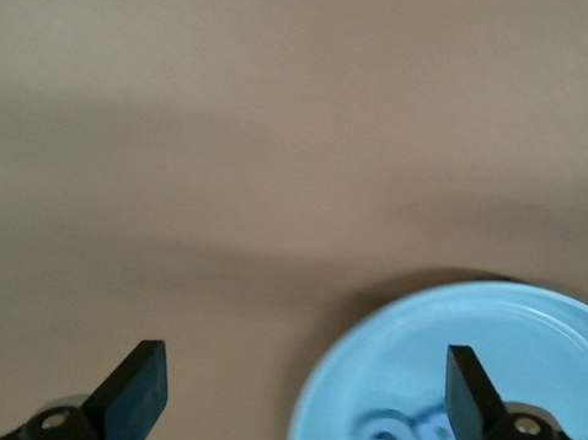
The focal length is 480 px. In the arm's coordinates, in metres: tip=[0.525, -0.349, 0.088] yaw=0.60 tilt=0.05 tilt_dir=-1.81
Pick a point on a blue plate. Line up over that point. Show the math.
Blue plate: at (554, 354)
Where the gripper would land: (325, 281)
Error right in the image ≈ 0.120 m
Error up in the image ≈ -0.040 m
Image right, in the arm's axes = (cos(yaw), sin(yaw)) = (cos(0.60), sin(0.60)) = (0.825, 0.565)
Image up, in the arm's axes = (-sin(yaw), cos(yaw)) = (-0.565, 0.825)
Move = error right · image right + error up · image up = 0.120 · (0.825, 0.565) + (-0.040) · (-0.565, 0.825) = (0.122, 0.035) m
Goal = tip + move = (0.525, -0.349) + (0.122, 0.035) = (0.647, -0.314) m
Length of the move = √(0.122² + 0.035²) = 0.127 m
Already lined up (within 0.02 m)? 0.127 ≥ 0.02, so no
